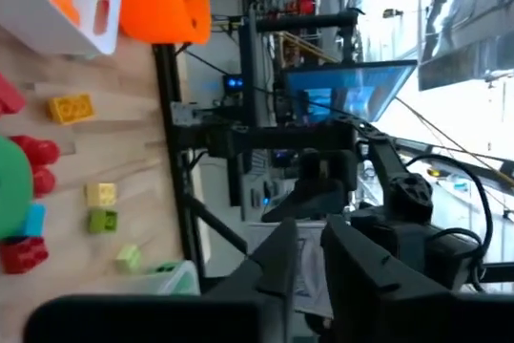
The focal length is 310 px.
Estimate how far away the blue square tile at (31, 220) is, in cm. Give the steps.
True size ≈ 3.2 cm
Edges: (29, 236), (34, 204)
Apparent size = sqrt((34 - 29)^2 + (236 - 204)^2) = 32 px
Depth = focal length * true size / apparent size = 310 * 3.2 / 32 = 31.0 cm
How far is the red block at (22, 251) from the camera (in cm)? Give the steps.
True size ≈ 3.5 cm
Edges: (18, 238), (29, 271)
Apparent size = sqrt((29 - 18)^2 + (271 - 238)^2) = 35 px
Depth = focal length * true size / apparent size = 310 * 3.5 / 35 = 31.0 cm
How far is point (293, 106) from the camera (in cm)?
129.8
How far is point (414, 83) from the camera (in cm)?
414.7
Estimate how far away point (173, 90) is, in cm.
70.1
